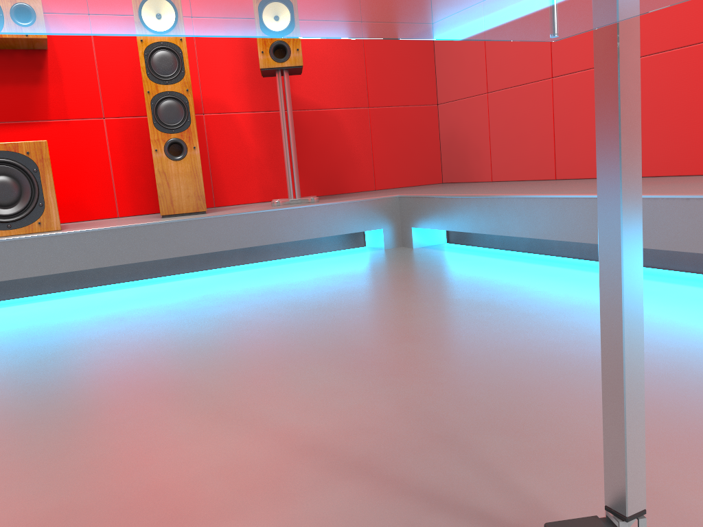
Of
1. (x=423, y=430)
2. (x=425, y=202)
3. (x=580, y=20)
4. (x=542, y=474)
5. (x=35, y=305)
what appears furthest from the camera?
(x=425, y=202)

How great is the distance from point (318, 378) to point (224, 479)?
39 cm

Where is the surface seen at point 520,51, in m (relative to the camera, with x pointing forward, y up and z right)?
(3.17, 1.11, 0.88)

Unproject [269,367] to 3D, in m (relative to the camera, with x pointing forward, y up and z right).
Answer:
(1.27, -0.22, -0.17)

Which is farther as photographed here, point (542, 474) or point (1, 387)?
point (1, 387)

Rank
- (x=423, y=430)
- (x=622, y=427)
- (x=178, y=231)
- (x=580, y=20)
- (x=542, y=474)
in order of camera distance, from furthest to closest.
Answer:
(x=178, y=231)
(x=423, y=430)
(x=542, y=474)
(x=622, y=427)
(x=580, y=20)

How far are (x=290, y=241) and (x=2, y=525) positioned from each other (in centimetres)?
222

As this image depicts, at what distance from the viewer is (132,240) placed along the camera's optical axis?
2.41 m

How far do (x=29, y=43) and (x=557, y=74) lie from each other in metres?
2.47

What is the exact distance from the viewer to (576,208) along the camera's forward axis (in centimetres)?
194

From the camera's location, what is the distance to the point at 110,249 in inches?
93.7

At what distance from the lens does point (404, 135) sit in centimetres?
381

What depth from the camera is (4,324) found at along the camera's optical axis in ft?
6.40

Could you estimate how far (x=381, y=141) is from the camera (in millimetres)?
3739

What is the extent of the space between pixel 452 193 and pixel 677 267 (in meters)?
1.05

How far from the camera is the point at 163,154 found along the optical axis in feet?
8.84

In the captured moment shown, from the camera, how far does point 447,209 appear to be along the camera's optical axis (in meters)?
2.58

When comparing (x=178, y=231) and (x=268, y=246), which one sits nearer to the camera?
(x=178, y=231)

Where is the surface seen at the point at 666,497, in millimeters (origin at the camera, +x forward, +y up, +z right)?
(683, -263, 353)

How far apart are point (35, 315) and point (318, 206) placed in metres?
1.23

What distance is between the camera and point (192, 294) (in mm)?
2192

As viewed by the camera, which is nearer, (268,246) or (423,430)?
(423,430)

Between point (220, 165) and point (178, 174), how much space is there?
24.5 inches
